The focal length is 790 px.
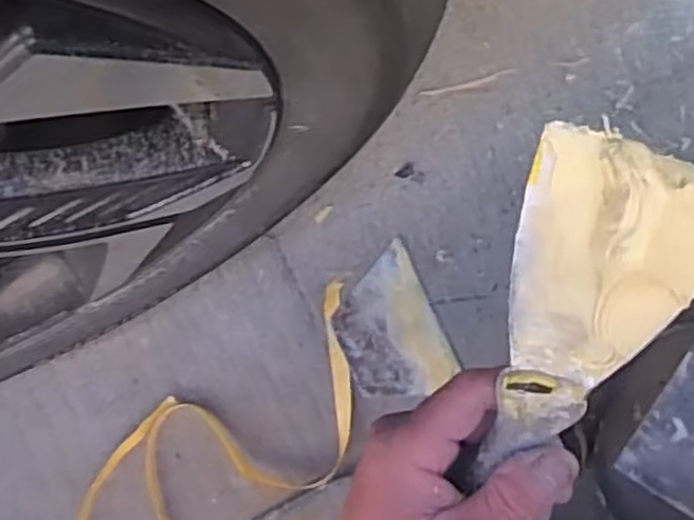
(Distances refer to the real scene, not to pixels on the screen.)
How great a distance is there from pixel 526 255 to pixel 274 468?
458 mm

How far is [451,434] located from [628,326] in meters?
0.081

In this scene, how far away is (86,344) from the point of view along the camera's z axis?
0.679 meters

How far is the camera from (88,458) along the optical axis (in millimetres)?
675

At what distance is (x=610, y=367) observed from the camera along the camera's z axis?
0.292 meters

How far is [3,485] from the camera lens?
0.684 m

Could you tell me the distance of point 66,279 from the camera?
0.589 metres

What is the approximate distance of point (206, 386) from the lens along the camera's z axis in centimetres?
68.4

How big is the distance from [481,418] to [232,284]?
1.303 ft

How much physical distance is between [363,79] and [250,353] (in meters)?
0.348

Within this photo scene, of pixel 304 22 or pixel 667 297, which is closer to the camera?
pixel 667 297

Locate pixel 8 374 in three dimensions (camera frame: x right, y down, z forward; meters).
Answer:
(-0.279, 0.095, 0.661)

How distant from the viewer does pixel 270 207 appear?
0.553 m

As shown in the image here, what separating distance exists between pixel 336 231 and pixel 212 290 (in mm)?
118

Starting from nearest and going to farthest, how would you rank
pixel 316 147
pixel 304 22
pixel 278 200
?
pixel 304 22
pixel 316 147
pixel 278 200

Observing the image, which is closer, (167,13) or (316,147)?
(167,13)

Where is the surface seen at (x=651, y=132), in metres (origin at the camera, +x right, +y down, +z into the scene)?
(0.249, -0.104, 0.648)

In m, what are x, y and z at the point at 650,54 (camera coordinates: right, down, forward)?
(0.242, -0.164, 0.636)

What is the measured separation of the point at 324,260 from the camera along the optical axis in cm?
66.9

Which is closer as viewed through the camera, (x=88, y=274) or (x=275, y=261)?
(x=88, y=274)

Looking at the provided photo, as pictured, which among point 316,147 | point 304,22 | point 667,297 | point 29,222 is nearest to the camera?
point 667,297

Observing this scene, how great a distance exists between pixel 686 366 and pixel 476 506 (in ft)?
0.790

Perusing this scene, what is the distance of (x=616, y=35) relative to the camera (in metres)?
0.640
